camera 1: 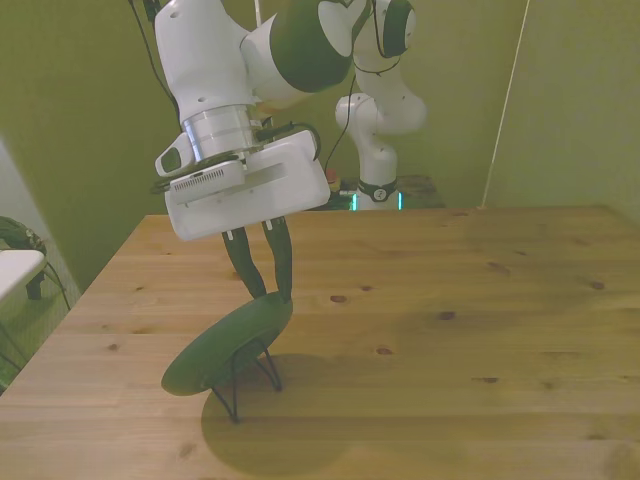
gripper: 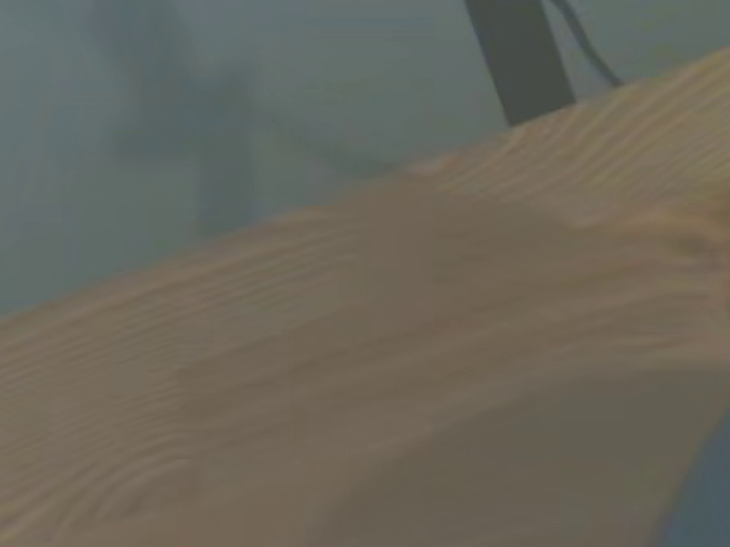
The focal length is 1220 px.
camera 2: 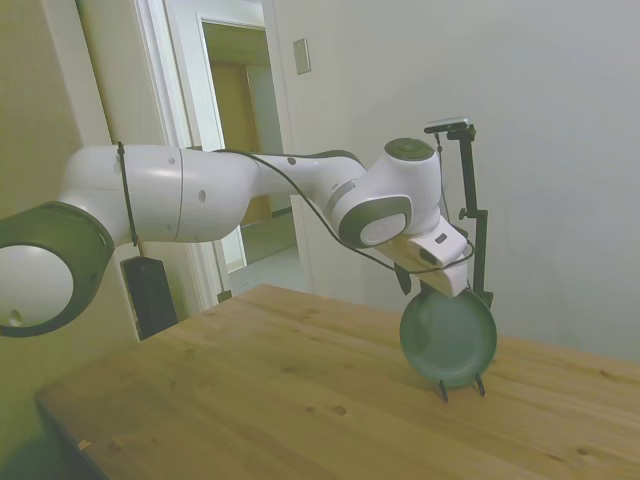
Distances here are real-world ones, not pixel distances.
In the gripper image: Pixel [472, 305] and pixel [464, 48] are 50.1 cm apart.
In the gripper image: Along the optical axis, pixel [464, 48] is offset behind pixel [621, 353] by 49.2 cm.
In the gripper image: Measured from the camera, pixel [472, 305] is 36.3 cm away.
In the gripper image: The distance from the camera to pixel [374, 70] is 83.4 cm.
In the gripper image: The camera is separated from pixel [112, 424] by 38.3 cm.
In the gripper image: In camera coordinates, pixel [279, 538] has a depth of 35.1 cm.
